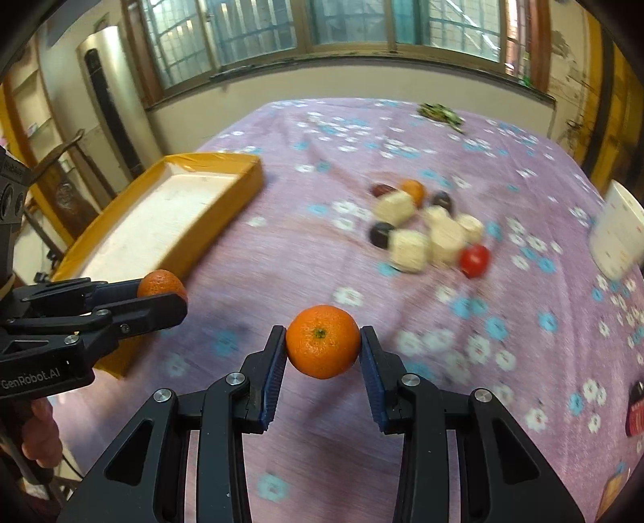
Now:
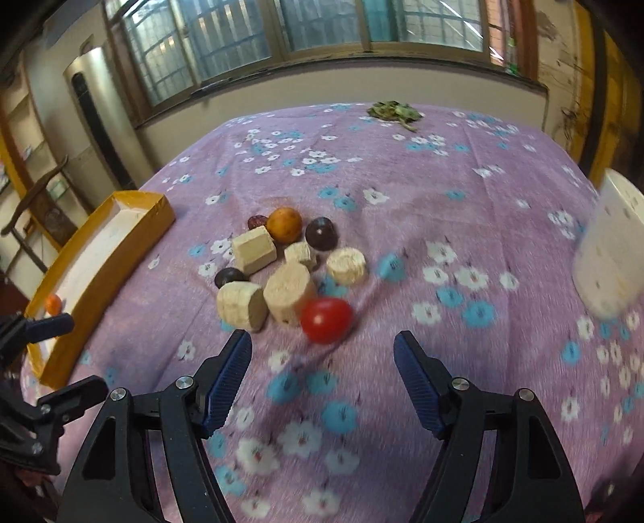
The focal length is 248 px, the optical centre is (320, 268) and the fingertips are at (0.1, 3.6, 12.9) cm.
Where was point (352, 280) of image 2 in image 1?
[476, 237]
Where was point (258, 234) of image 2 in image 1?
[404, 197]
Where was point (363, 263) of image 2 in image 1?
[481, 226]
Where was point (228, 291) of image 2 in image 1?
[404, 237]
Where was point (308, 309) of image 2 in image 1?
[467, 251]
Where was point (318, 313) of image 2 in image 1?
[474, 255]
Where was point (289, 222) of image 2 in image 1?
[420, 191]
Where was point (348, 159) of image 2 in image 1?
[425, 150]
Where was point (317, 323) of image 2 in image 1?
[476, 262]
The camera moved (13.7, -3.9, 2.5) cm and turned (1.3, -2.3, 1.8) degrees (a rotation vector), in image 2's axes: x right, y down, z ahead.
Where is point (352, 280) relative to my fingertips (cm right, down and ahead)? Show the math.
Same point in image 1: (476, 237)
Lens distortion: too large to triangulate
Depth ~ 17.6 cm
Right of the camera = (x - centre x) * depth / focal length = (352 - 320) * 17.6 / 248 = 2.3 cm
Down from the camera = (y - centre y) * depth / focal length = (280 - 268) * 17.6 / 248 = 0.9 cm
From the fingertips = (right, down, depth) - fingertips = (2.3, 0.9, 17.6) - (0.1, 3.6, 12.9) = (2.2, -2.7, 4.7) cm
Would closing now pinch that exact spot? no
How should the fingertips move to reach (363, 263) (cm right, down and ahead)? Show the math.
Same point in image 1: (481, 226)
Lens distortion: too large to triangulate
Depth ~ 17.6 cm
Right of the camera = (x - centre x) * depth / focal length = (363 - 320) * 17.6 / 248 = 3.1 cm
Down from the camera = (y - centre y) * depth / focal length = (263 - 268) * 17.6 / 248 = -0.4 cm
From the fingertips = (right, down, depth) - fingertips = (3.1, -0.4, 17.6) - (0.1, 3.6, 12.9) = (3.0, -4.0, 4.7) cm
Would closing now pinch that exact spot? no
